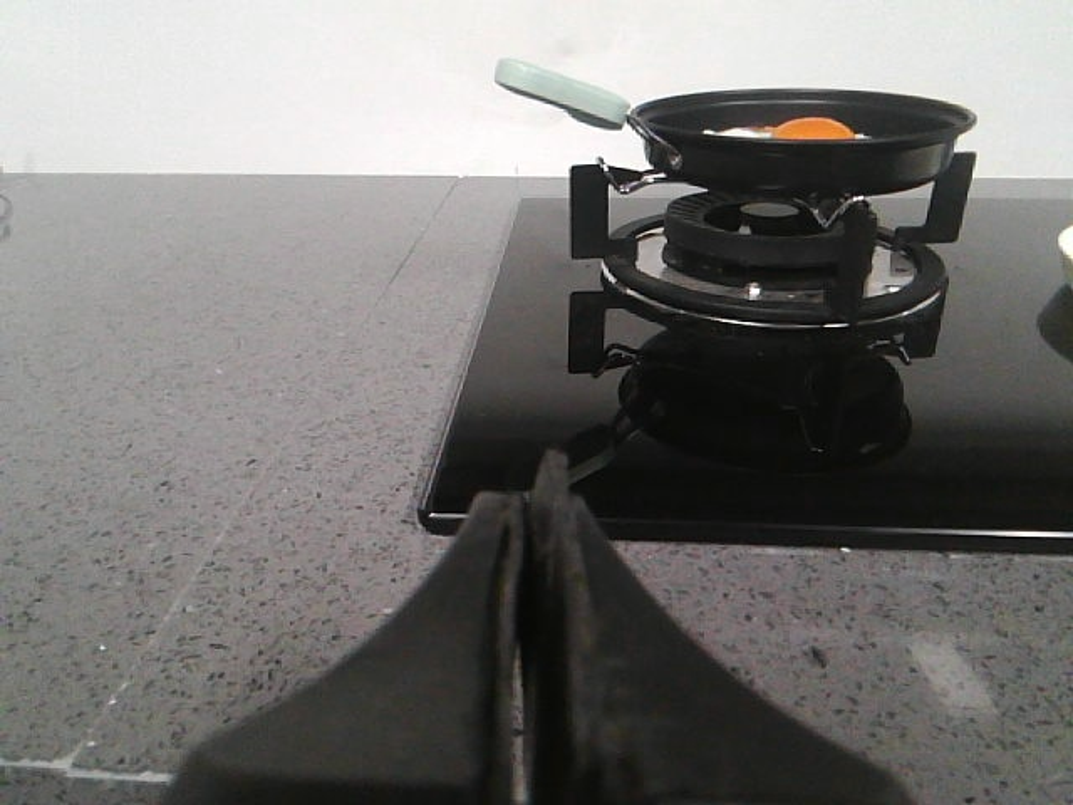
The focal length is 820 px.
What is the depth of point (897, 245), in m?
0.460
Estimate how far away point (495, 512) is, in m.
0.112
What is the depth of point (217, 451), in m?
0.297
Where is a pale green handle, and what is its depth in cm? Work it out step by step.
Pixel: (562, 91)
Opposite edges: (496, 72), (627, 117)
Size in pixels = √((627 - 496)² + (117 - 72)²) = 139 px
Physical size ≈ 6.2 cm
Distance from the camera = focal length × physical size / size in pixels = 820 × 6.2 / 139 = 36.6 cm
